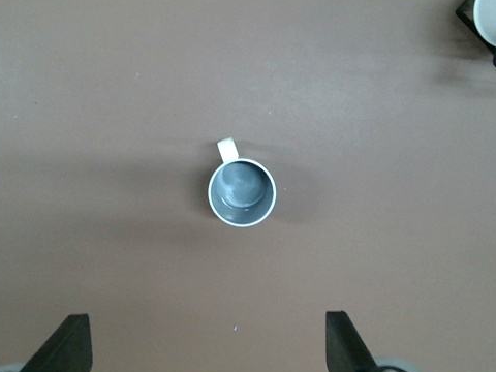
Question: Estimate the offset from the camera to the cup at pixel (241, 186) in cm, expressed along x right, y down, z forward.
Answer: [0.7, 1.9, 57.0]

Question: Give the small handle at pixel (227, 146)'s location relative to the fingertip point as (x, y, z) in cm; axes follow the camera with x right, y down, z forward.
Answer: [-0.1, -9.8, 40.5]

